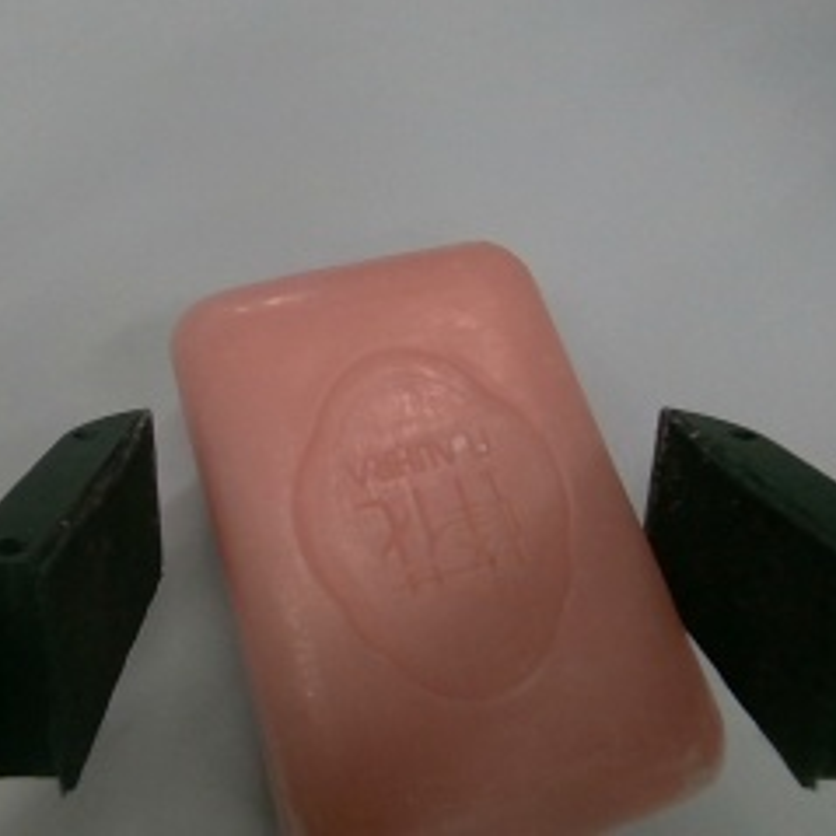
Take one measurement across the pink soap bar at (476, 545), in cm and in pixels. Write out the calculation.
Physical size ≈ 5.0 cm
Edge pixels: (237, 602), (629, 510)
Apparent size = √((629 − 237)² + (602 − 510)²) = 403 px
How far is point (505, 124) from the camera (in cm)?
14.9
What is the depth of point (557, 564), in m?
0.091
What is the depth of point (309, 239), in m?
0.138
